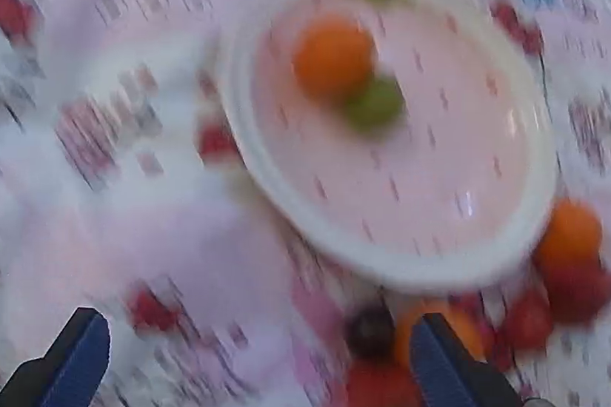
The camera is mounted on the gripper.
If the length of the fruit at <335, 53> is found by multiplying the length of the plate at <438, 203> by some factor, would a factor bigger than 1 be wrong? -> yes
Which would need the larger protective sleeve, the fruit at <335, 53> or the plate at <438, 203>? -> the plate
